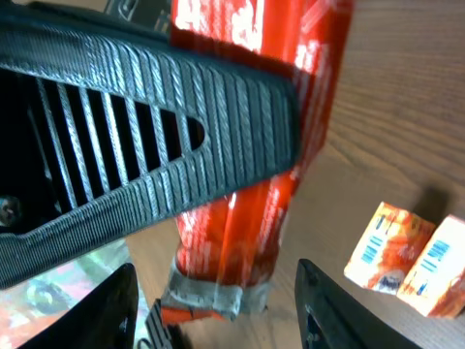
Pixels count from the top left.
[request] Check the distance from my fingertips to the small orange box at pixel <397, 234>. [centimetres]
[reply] About 22.6 cm from the small orange box at pixel <397, 234>.
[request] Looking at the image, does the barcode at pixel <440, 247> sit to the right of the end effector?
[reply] yes
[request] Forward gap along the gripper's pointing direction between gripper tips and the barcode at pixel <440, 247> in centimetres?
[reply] 11.4 cm in the pointing direction.
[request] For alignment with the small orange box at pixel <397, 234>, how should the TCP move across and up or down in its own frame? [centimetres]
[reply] The alignment correction needed for the small orange box at pixel <397, 234> in gripper coordinates is 15.4 cm right and 8.2 cm down.
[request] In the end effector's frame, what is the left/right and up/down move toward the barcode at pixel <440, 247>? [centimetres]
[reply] To center the barcode at pixel <440, 247> on the tool axis, the gripper moves 16.8 cm right and 7.3 cm down.
